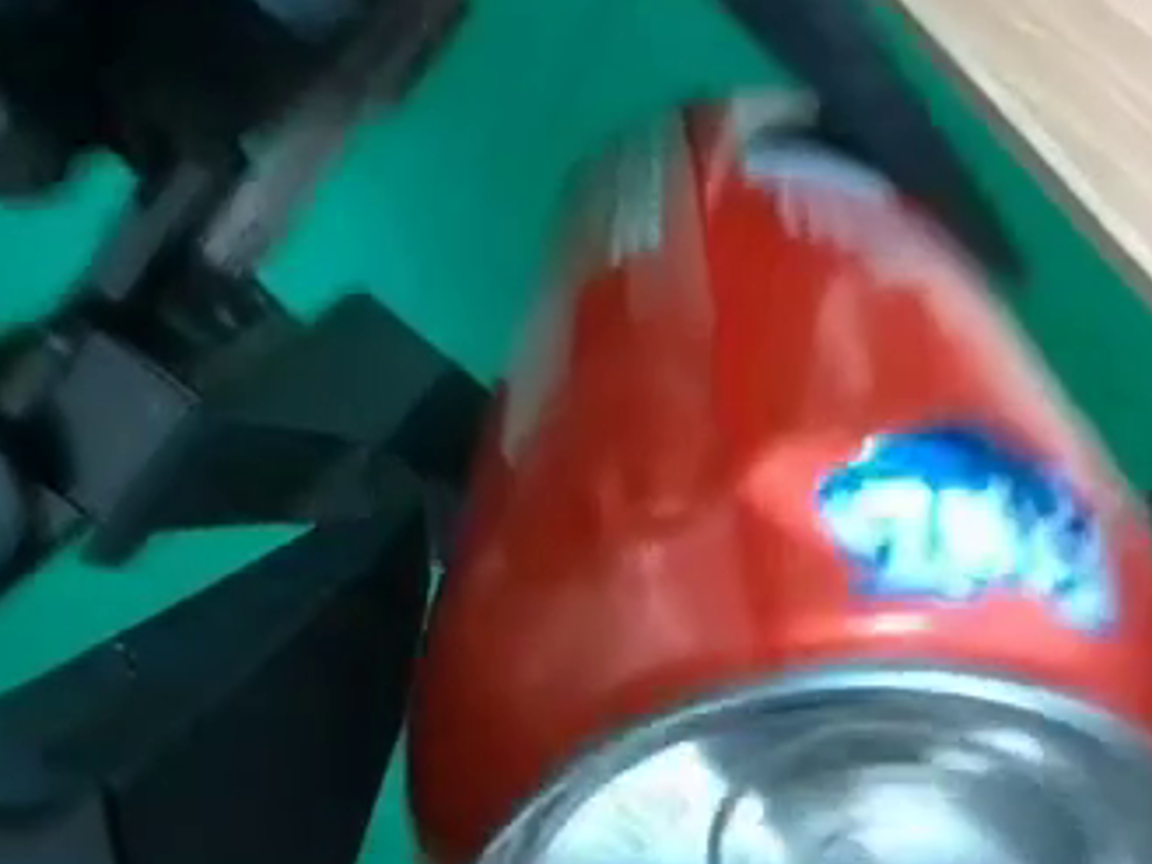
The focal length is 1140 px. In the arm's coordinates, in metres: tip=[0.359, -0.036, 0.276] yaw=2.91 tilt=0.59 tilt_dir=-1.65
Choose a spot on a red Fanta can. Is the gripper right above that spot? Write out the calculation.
Red Fanta can: at (821, 697)
Where the gripper would land: (810, 546)
Error right in the image ≈ 0.001 m
Error up in the image ≈ -0.011 m
Image right, in the arm's axes = (cos(yaw), sin(yaw)) = (cos(2.91), sin(2.91)) = (-0.973, 0.230)
Image up, in the arm's axes = (-sin(yaw), cos(yaw)) = (-0.230, -0.973)
Move = error right × image right + error up × image up = 0.001 × (-0.973, 0.230) + (-0.011) × (-0.230, -0.973) = (0.002, 0.011) m
Goal = tip + move = (0.359, -0.036) + (0.002, 0.011) = (0.361, -0.025) m
Length of the move = √(0.002² + 0.011²) = 0.011 m
Lined up (within 0.02 m)? 0.011 < 0.02, so yes
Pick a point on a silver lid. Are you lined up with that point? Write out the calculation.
Silver lid: at (873, 830)
Where the gripper would land: (810, 546)
Error right in the image ≈ 0.004 m
Error up in the image ≈ -0.020 m
Image right, in the arm's axes = (cos(yaw), sin(yaw)) = (cos(2.91), sin(2.91)) = (-0.973, 0.230)
Image up, in the arm's axes = (-sin(yaw), cos(yaw)) = (-0.230, -0.973)
Move = error right × image right + error up × image up = 0.004 × (-0.973, 0.230) + (-0.020) × (-0.230, -0.973) = (0.001, 0.020) m
Goal = tip + move = (0.359, -0.036) + (0.001, 0.020) = (0.360, -0.016) m
Length of the move = √(0.001² + 0.020²) = 0.02002 m
Lined up (within 0.02 m)? 0.02002 ≥ 0.02, so no
